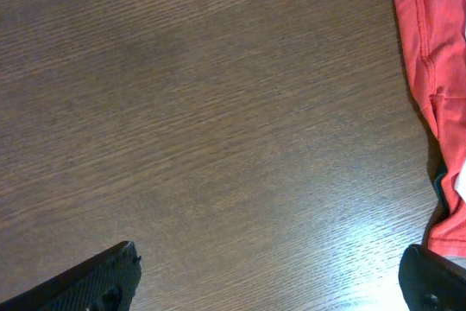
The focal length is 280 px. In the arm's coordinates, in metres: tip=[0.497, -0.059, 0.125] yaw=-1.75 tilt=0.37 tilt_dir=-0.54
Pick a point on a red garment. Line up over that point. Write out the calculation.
Red garment: at (431, 18)
Going straight down, the gripper lands at: (247, 185)
Offset right in the image ≈ 0.147 m
Offset up in the image ≈ 0.134 m
Image right, in the arm's axes = (cos(yaw), sin(yaw)) = (cos(-1.75), sin(-1.75)) = (-0.178, -0.984)
Image up, in the arm's axes = (-sin(yaw), cos(yaw)) = (0.984, -0.178)
Move = offset right * image right + offset up * image up = 0.147 * (-0.178, -0.984) + 0.134 * (0.984, -0.178) = (0.106, -0.169) m
New position = tip + move = (0.497, -0.059) + (0.106, -0.169) = (0.603, -0.228) m
Distance to move = sqrt(0.106^2 + (-0.169)^2) = 0.199 m
Lined up before moving (within 0.02 m)? 0.199 >= 0.02, so no
